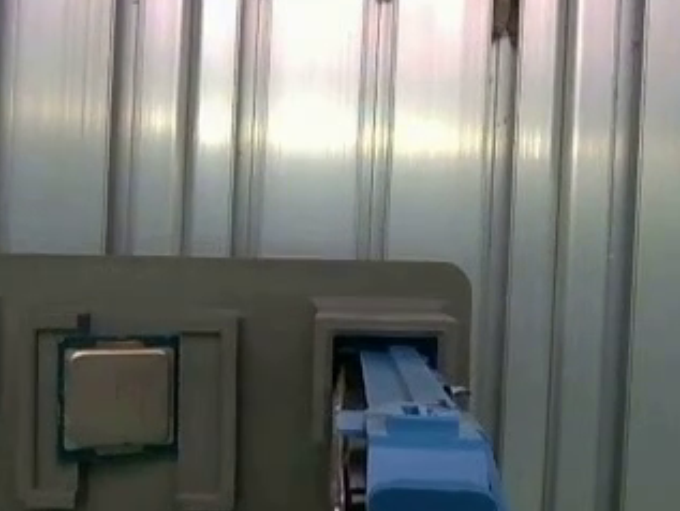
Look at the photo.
Comparing the surface at (485, 482) and the surface at (121, 76), the smaller distance from the camera belongs to the surface at (485, 482).
The estimated depth of the surface at (648, 458) from the camera is 27.3 cm.
The z-distance from the camera to the surface at (676, 312) is 27.3 cm.
Straight-line distance, the surface at (537, 462) to the surface at (26, 278): 17.0 cm.
